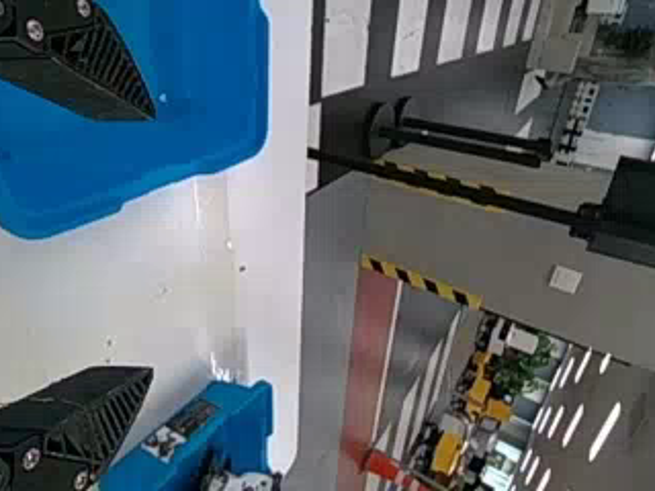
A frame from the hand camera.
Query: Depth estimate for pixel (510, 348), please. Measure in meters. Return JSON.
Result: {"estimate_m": 9.56}
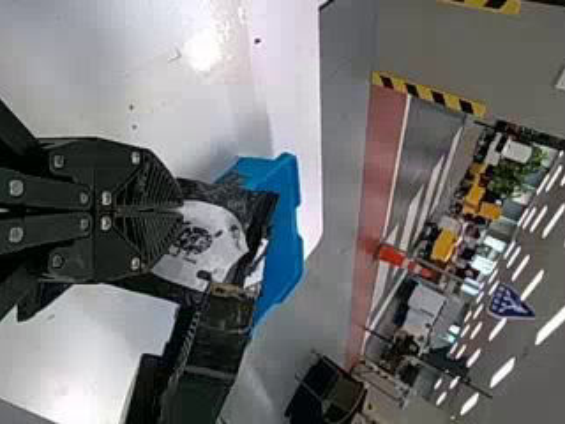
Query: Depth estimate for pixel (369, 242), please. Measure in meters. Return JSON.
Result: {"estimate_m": 4.46}
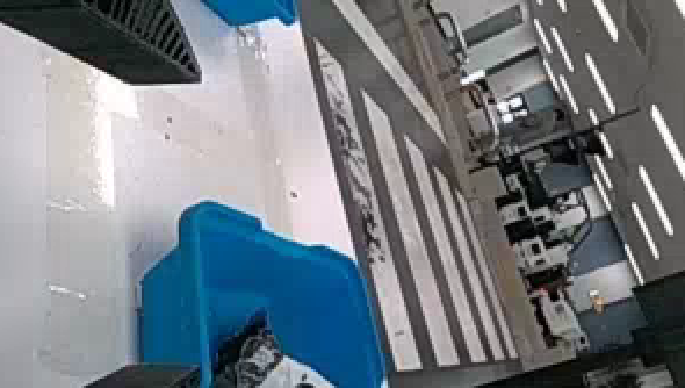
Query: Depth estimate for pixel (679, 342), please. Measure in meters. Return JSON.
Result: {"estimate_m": 1.33}
